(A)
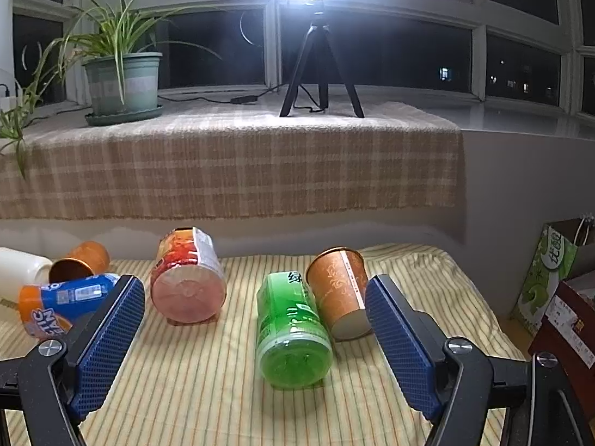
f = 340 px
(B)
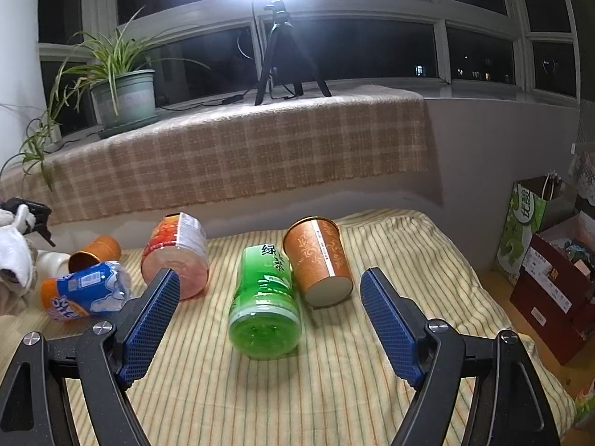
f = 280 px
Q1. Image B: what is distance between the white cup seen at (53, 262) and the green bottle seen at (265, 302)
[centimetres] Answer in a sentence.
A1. The actual distance between the white cup seen at (53, 262) and the green bottle seen at (265, 302) is close to 32.5 cm.

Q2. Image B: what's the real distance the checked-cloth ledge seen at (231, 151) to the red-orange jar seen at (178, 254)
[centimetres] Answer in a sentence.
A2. The estimated distance from the red-orange jar seen at (178, 254) to the checked-cloth ledge seen at (231, 151) is 17.7 cm.

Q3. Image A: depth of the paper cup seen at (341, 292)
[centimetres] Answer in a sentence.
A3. From where the picture was taken, the paper cup seen at (341, 292) is about 31.1 cm away.

